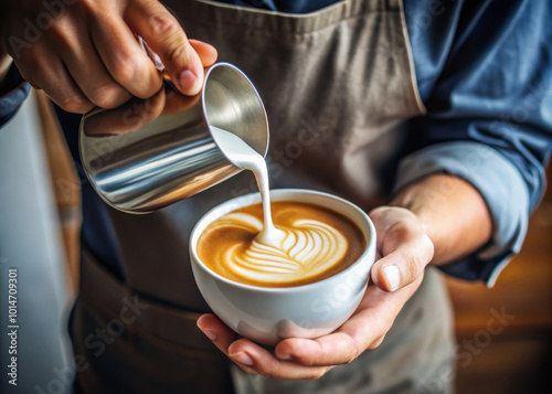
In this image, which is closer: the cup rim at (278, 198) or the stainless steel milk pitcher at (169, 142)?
The stainless steel milk pitcher.
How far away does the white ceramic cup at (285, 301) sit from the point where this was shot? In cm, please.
36.2 cm.
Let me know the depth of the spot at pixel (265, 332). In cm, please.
38.3 cm.
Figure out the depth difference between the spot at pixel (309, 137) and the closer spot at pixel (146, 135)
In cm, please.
12.4 cm.
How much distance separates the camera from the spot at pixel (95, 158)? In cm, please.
38.8 cm.
